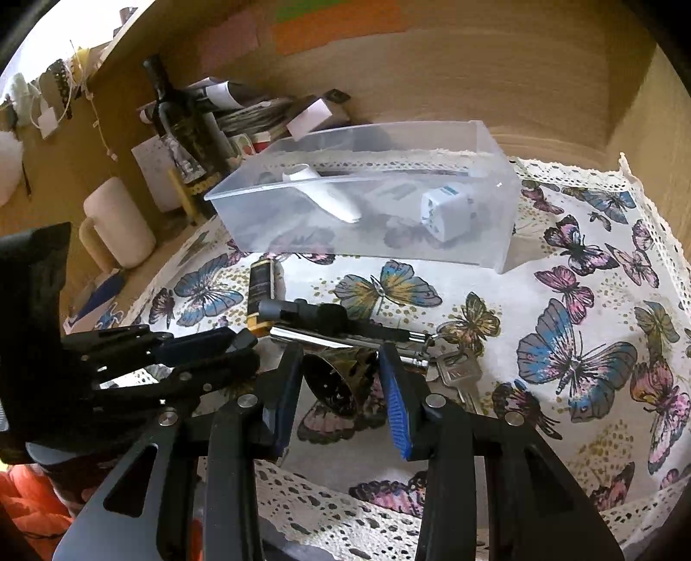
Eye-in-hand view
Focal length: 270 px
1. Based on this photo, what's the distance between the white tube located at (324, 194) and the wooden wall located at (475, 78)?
I'd say 12.1 in.
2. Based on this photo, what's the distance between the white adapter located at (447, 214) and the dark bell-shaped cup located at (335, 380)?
I'd say 4.9 in.
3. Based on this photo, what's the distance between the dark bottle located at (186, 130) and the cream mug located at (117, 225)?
I'd say 7.1 in.
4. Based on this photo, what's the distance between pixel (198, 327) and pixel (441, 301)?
I'd say 7.7 in.
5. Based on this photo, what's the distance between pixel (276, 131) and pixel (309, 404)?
I'd say 14.1 in.
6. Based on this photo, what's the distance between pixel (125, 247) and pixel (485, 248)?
I'd say 18.7 in.
